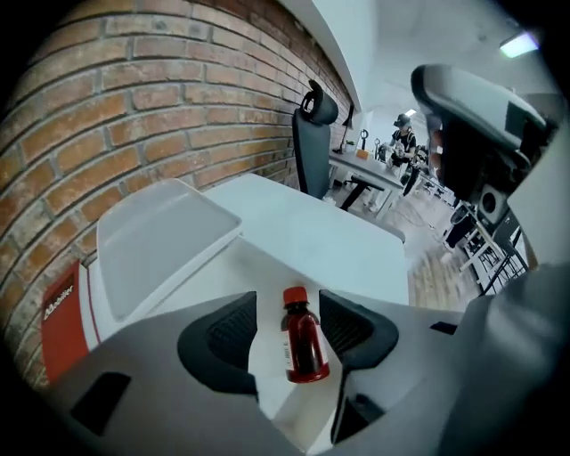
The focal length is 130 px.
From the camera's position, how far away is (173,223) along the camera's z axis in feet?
0.557

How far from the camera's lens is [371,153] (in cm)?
265.6

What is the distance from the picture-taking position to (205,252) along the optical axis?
0.134 metres

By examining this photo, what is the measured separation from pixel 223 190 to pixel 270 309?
1.191 feet

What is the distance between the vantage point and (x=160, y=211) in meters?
0.180

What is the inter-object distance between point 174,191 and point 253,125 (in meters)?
0.368

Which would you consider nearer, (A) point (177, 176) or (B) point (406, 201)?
(A) point (177, 176)

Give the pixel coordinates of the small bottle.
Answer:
(302, 343)

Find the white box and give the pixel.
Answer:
[258,295]

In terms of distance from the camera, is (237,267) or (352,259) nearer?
(237,267)

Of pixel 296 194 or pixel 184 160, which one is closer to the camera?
pixel 184 160

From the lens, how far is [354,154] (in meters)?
1.389

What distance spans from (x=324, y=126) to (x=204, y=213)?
2.454ft

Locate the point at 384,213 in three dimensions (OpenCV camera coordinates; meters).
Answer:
(0.874, -0.129, 1.032)

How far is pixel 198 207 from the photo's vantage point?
0.198 m

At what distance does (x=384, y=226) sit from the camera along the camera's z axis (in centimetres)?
41.4

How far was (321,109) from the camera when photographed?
0.401 m

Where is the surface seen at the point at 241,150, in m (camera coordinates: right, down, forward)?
(-0.157, -0.276, 0.431)

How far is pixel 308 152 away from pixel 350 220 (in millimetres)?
318
